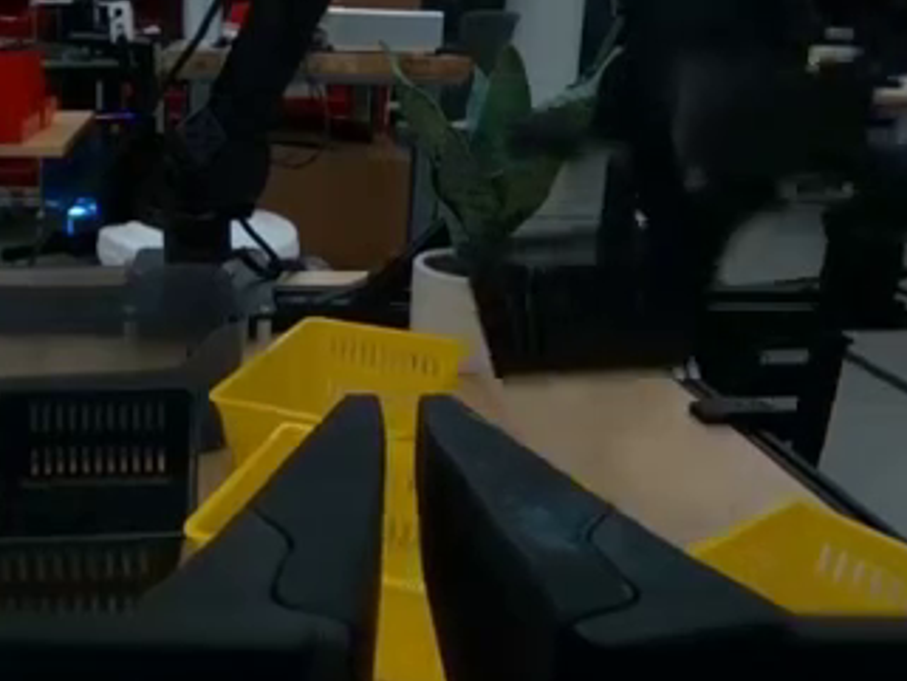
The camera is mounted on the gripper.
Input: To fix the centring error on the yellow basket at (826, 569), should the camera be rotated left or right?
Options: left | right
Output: right
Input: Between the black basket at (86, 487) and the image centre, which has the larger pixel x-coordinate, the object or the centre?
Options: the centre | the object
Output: the centre
